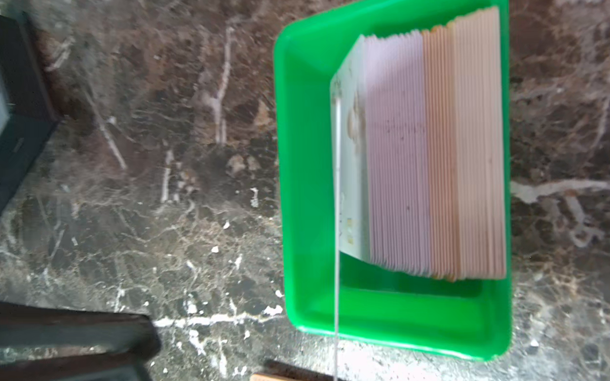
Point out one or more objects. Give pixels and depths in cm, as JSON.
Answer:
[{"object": "tray", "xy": [308, 172], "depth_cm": 16.5}, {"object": "credit cards", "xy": [434, 146], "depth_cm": 11.7}]

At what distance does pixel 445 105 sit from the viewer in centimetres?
11.6

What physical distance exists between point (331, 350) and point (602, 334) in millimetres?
130

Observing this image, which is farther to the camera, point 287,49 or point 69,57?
point 69,57

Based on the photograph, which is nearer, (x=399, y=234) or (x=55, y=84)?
(x=399, y=234)

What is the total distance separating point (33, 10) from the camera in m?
0.372

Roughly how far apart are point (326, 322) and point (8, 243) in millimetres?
460

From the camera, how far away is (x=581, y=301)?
0.123 meters

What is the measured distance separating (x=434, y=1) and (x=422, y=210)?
0.232 feet

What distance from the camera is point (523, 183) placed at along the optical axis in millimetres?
137

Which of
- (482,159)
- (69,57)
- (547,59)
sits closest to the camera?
(482,159)

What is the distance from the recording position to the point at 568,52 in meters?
0.130

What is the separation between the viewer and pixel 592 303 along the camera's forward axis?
0.122m

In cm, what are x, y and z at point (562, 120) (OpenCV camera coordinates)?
(10.7, -2.7, 13.0)

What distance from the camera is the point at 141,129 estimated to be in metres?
0.281

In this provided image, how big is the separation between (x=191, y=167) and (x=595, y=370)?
0.255 meters

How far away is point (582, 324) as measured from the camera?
123mm

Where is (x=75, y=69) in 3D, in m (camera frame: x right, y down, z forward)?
(-0.208, -0.102, 0.333)
